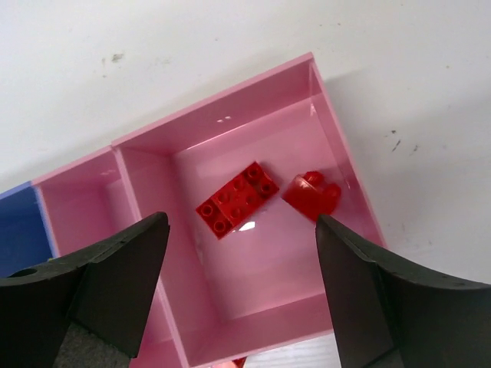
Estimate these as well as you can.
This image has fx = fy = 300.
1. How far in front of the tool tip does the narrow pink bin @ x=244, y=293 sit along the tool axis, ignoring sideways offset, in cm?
1.3 centimetres
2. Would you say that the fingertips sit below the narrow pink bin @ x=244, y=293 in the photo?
no
